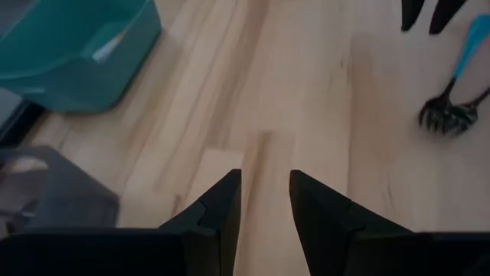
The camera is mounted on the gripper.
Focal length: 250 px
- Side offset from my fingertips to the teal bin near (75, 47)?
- Seen from the wrist camera, the teal bin near (75, 47) is offset from the fingertips by 26.6 cm left.
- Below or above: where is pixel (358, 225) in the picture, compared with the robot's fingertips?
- Pixel (358, 225) appears below the robot's fingertips in the picture.
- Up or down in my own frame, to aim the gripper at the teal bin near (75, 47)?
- In the gripper's frame, pointing straight at the teal bin near (75, 47) requires the gripper to move up.
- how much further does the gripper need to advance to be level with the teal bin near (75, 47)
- The gripper's remaining advance to be level with the teal bin near (75, 47) is 29.3 cm.
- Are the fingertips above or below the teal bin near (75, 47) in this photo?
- The fingertips appear below the teal bin near (75, 47) in the photo.
